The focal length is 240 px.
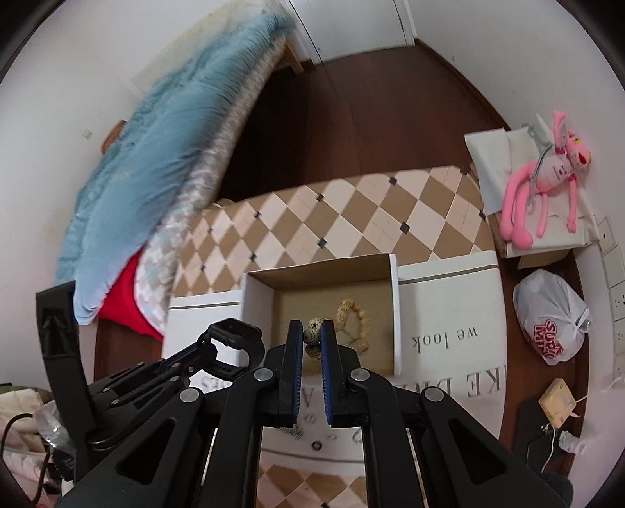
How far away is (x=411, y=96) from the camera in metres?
1.013

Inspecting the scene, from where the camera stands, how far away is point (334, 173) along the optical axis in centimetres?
99.2

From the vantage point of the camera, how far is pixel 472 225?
0.884 feet

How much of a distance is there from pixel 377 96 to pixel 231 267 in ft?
4.334

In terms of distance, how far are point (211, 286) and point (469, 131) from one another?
3.932 feet

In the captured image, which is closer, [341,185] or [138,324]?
[341,185]

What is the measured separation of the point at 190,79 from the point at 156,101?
0.365 metres

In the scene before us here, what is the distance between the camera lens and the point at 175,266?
507mm

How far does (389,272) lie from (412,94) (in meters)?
1.324

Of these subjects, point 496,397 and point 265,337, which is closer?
point 496,397

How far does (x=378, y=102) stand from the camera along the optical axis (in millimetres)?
1077

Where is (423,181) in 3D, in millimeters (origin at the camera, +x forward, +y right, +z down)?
(321, 172, -128)

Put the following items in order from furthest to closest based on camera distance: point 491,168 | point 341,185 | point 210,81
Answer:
point 210,81 > point 491,168 > point 341,185

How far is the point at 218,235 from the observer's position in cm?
44.9

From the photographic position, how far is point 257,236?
407mm

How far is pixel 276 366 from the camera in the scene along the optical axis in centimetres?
8.7

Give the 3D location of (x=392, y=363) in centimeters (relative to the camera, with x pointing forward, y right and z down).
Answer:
(25.3, 9.6, 11.4)
